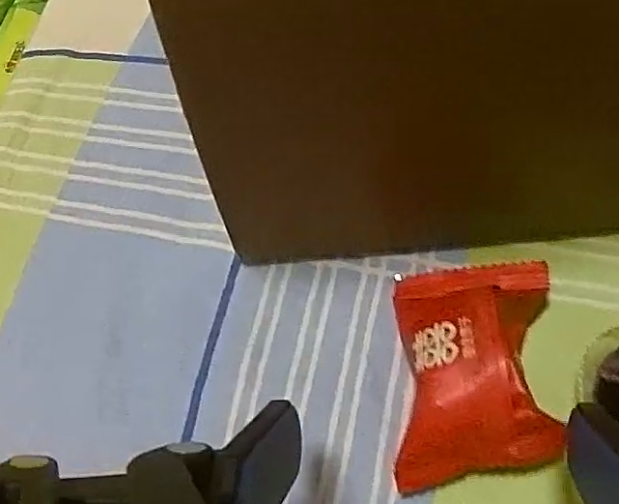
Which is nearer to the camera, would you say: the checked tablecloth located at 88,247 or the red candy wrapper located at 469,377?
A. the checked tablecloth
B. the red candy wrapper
B
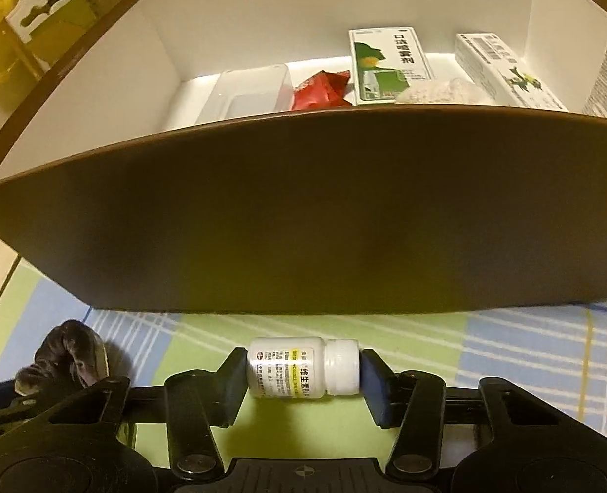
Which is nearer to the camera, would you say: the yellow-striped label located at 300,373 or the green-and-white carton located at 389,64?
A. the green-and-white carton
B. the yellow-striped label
B
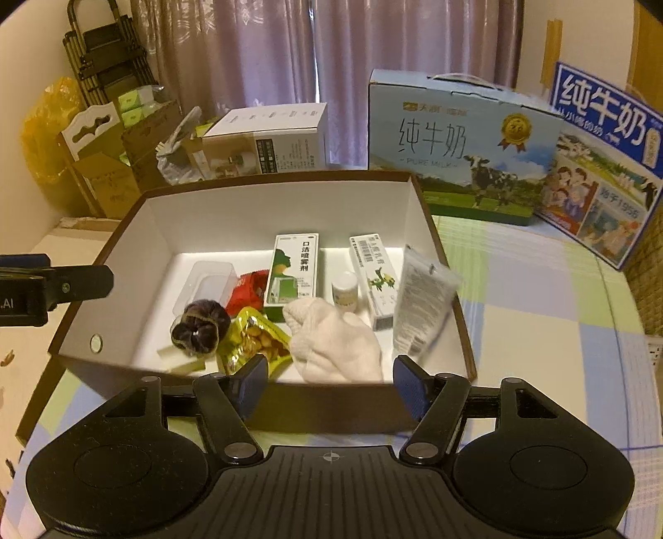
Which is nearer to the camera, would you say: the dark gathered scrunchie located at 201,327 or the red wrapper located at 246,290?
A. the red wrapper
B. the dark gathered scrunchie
B
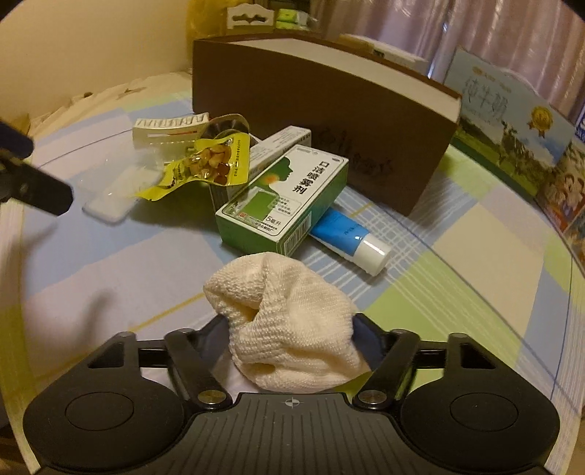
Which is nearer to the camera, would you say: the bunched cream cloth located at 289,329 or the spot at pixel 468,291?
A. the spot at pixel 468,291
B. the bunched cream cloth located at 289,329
B
